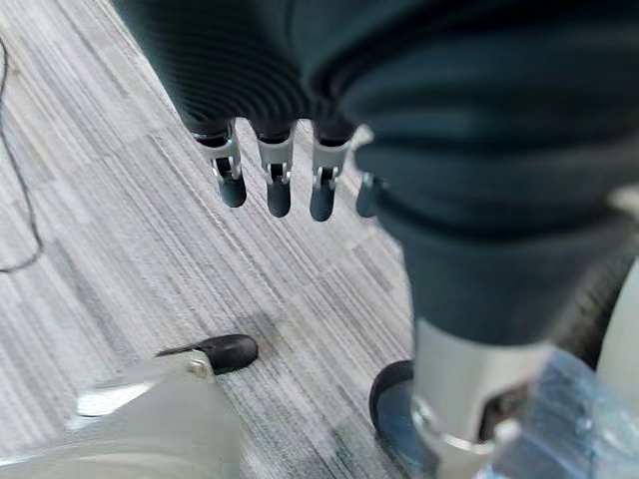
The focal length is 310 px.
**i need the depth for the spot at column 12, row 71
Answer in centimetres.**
59.2 cm

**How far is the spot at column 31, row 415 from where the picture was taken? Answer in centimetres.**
48.6 cm

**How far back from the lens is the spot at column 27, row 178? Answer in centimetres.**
56.2 cm

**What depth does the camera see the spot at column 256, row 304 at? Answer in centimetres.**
55.2 cm

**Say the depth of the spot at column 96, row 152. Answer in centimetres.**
58.4 cm

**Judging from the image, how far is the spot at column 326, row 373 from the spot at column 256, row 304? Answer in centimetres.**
17.4 cm

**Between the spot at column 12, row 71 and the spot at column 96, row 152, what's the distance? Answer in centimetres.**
24.5 cm

